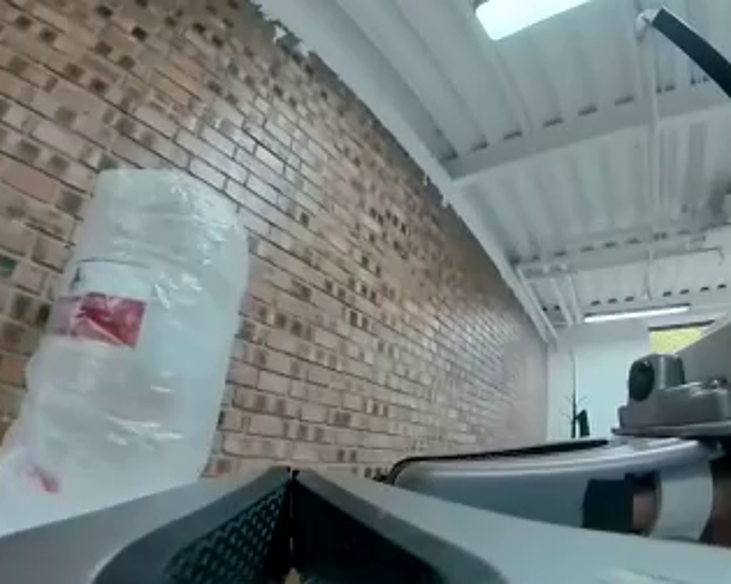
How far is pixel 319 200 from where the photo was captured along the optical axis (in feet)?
3.81

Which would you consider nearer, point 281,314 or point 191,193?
point 191,193

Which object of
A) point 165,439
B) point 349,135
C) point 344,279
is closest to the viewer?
point 165,439

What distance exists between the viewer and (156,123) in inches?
27.69

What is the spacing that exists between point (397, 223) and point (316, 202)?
1.766ft

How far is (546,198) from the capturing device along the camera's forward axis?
8.868ft

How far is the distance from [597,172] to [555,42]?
1141 millimetres

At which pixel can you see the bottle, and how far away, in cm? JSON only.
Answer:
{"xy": [117, 348], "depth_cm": 29.5}

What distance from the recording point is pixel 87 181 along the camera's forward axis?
0.56 metres

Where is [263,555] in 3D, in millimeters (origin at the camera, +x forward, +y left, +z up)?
(83, 26, -77)

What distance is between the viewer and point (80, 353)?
0.907ft

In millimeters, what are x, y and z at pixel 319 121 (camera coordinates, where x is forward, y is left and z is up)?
(1235, 154, 639)

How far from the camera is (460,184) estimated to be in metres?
2.38

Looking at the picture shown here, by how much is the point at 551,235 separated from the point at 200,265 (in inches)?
134.20

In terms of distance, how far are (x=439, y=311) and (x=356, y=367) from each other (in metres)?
0.77

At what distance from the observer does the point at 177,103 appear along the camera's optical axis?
75.7cm

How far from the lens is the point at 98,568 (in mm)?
42

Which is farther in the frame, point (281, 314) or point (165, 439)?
point (281, 314)
